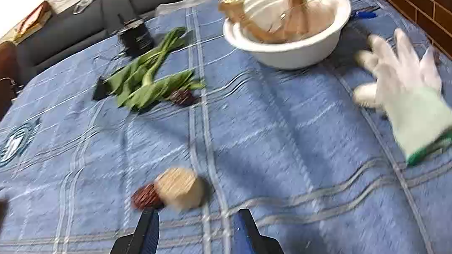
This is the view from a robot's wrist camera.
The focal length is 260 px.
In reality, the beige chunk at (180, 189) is 36 mm wide.
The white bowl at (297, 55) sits 224 mm from the camera.
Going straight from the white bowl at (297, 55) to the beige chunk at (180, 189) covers 167 mm.
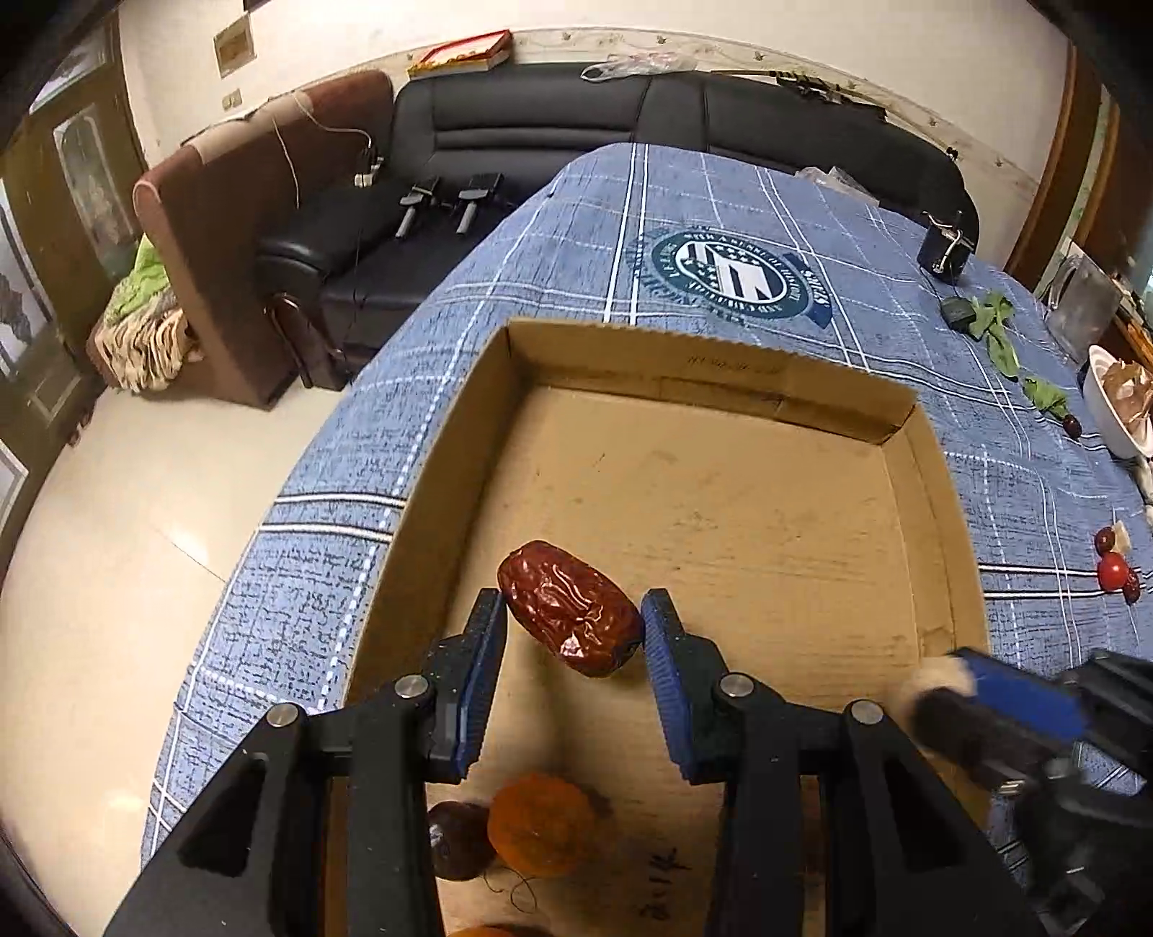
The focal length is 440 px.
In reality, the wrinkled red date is 24 mm wide.
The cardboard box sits 175 mm from the camera.
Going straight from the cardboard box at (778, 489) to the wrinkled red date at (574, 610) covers 113 mm.
